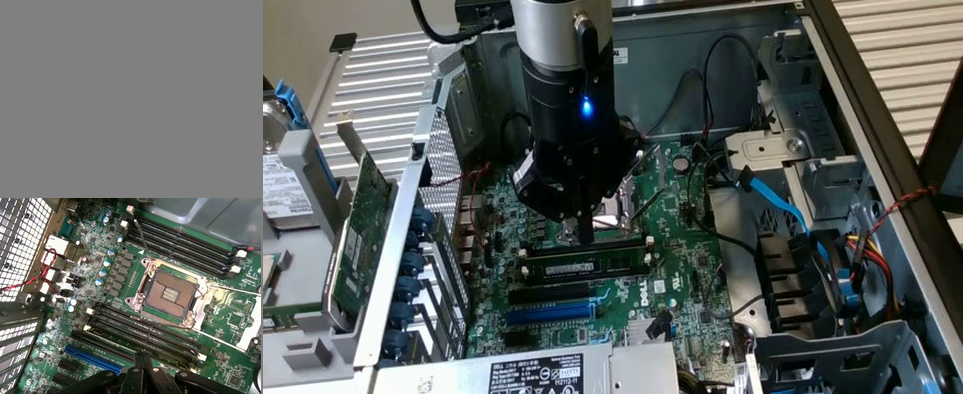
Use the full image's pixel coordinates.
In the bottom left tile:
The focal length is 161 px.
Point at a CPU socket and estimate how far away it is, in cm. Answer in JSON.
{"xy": [171, 292], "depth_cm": 21.1}
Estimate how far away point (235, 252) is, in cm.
19.5
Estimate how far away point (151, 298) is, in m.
0.210
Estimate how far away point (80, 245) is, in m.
0.207
